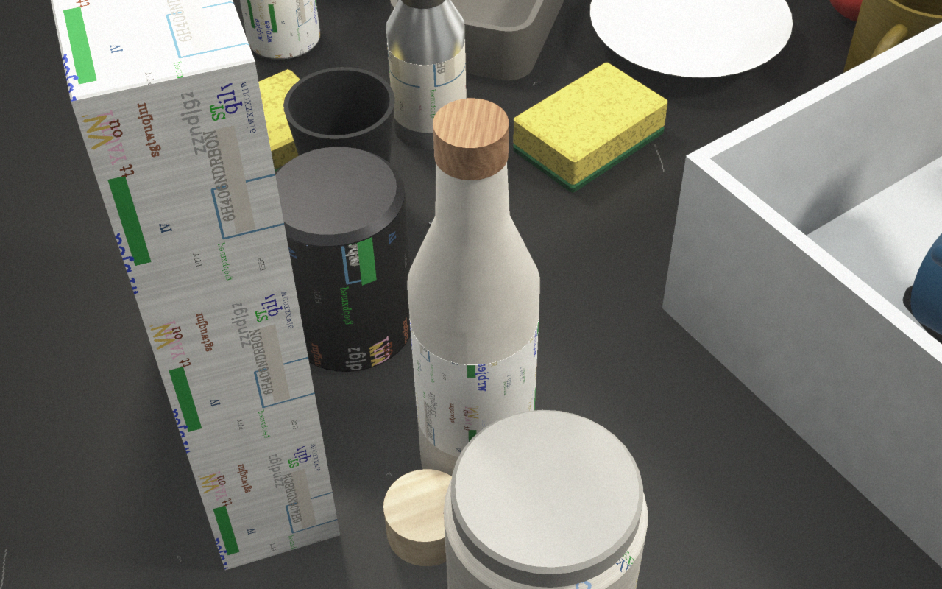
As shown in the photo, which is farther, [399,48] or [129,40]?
[399,48]

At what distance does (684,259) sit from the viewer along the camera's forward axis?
0.679m

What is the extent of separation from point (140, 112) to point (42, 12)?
59.2 centimetres

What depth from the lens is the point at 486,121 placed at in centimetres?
48.4

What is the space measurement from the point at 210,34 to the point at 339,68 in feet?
1.127

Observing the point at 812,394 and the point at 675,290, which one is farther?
the point at 675,290

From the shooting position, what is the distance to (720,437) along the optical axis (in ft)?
2.169

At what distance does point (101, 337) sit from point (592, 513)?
0.341 m

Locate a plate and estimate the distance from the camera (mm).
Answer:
(694,33), 893 mm

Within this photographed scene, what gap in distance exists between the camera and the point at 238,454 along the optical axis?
547 mm

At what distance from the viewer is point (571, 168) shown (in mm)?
774

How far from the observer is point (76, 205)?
78.8 cm

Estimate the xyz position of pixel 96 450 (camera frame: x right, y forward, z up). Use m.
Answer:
(-0.202, 0.661, -0.084)

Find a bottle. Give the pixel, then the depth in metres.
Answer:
(471, 291), 0.523 metres

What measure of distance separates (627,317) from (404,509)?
0.628 feet

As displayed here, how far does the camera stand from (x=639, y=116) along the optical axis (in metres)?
0.794

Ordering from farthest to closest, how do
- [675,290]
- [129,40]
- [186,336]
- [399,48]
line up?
[399,48], [675,290], [186,336], [129,40]

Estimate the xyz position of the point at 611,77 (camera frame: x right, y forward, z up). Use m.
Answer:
(0.094, 0.820, 0.145)

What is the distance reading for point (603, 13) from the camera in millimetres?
886
